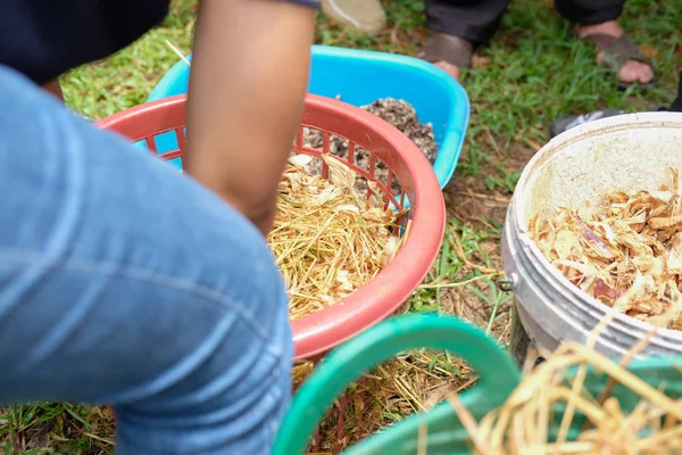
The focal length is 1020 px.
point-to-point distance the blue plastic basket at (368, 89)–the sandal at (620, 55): 0.50 meters
